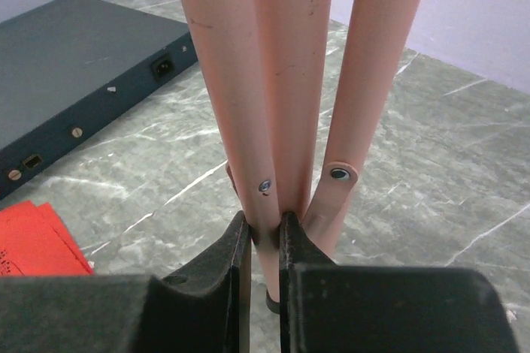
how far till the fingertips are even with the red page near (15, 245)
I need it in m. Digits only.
0.051
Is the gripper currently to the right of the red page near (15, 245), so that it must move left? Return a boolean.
true
